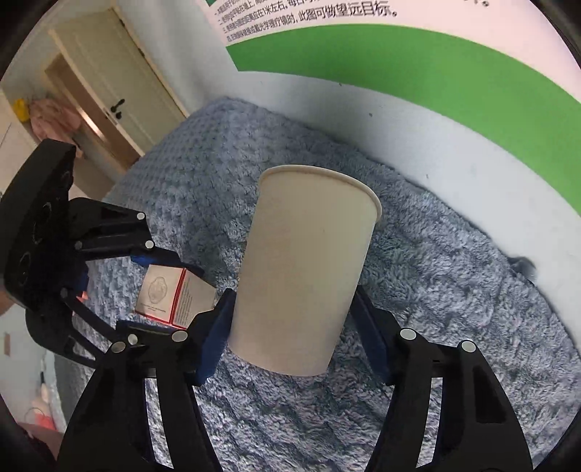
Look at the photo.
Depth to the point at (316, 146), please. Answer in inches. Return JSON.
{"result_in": 8.4}
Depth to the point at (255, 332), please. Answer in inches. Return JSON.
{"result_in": 3.5}
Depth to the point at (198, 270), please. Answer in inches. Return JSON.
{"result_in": 6.8}
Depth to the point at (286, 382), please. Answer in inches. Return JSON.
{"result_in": 4.5}
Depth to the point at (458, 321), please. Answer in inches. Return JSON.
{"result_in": 3.9}
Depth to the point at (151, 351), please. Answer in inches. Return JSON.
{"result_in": 2.6}
